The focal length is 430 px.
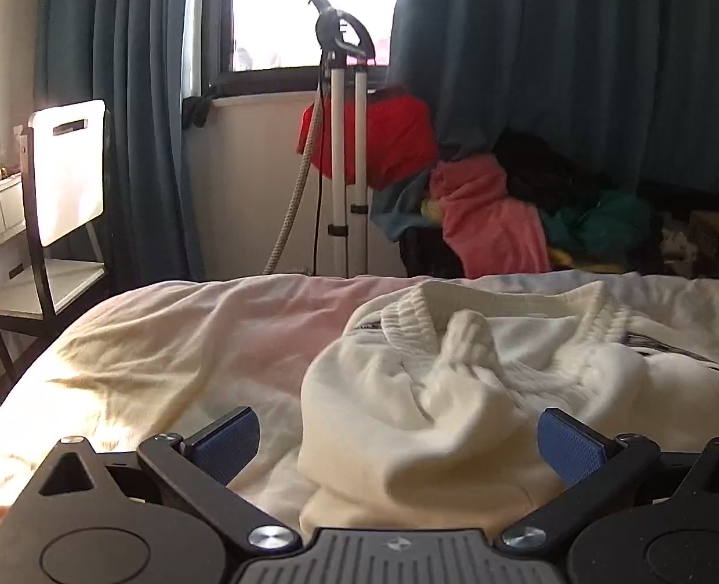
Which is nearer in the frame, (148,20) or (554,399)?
(554,399)

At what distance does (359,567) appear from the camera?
5.3cm

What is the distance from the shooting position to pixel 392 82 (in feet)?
4.226

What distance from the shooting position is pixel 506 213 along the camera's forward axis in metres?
1.164

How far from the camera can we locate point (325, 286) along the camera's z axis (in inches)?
19.46

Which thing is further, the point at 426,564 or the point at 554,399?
the point at 554,399

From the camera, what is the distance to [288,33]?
55.89 inches

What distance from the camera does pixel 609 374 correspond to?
22.1 cm

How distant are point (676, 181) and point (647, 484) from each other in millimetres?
1897

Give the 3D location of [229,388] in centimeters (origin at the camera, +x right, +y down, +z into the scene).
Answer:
(-11.7, 8.4, 36.8)

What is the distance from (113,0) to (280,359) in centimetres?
168.5

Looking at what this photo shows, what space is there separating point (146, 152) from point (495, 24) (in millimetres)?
1317

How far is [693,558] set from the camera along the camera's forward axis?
4.1cm

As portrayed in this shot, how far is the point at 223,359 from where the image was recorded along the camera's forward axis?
15.54 inches

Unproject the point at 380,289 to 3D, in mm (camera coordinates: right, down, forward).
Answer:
(24, -3, 499)

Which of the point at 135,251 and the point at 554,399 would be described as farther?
the point at 135,251

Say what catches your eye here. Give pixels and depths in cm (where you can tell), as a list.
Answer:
- crumpled cream garment (425, 385)
- garment steamer (337, 135): 95.6 cm
- white chair (65, 176): 93.9 cm

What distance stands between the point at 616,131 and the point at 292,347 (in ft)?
5.017
